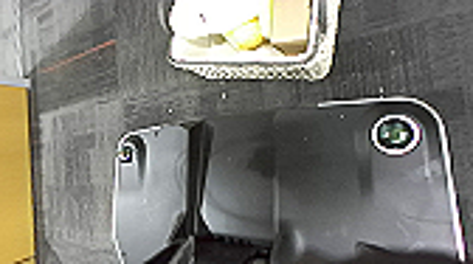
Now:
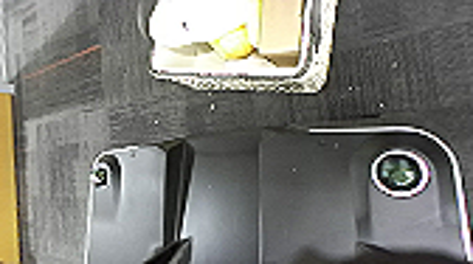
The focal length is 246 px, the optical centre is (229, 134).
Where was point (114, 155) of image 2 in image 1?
[138, 136]
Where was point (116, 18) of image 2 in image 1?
[132, 14]
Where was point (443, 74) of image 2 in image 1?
[437, 60]
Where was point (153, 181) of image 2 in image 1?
[176, 156]
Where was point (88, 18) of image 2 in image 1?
[104, 14]
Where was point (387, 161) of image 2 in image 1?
[384, 125]
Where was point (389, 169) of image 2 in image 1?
[387, 131]
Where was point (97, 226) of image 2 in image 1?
[122, 199]
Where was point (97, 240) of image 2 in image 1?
[123, 211]
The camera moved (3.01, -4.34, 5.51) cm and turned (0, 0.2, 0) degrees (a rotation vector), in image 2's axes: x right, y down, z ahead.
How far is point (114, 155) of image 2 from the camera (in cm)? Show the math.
Same point in image 1: (138, 136)
Lens distortion: small
Without the rotation = (138, 136) rotated by (0, -0.2, 0) degrees = (137, 136)
Shift in x = 137 - 114 = 23 px
Pixels from centre = 137 - 229 = -92 px
Depth = (focal length · move right - pixels from centre · move ahead) / shift = (246 · 3.01 - (-92) · 5.51) / 23 = (740.46 - (-506.92)) / 23 = 1247.38 / 23 = 54.2 cm
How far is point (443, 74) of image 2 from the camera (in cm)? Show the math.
Same point in image 1: (437, 60)
Lens distortion: small
Without the rotation = (437, 60) rotated by (0, -0.2, 0) degrees = (436, 60)
Shift in y = 60 - 74 = -14 px
Pixels from centre = 60 - 134 = -74 px
Depth = (focal length · move down - pixels from centre · move ahead) / shift = (246 · (-4.34) - (-74) · 5.51) / (-14) = (-1067.64 - (-407.74)) / (-14) = -659.9 / (-14) = 47.1 cm
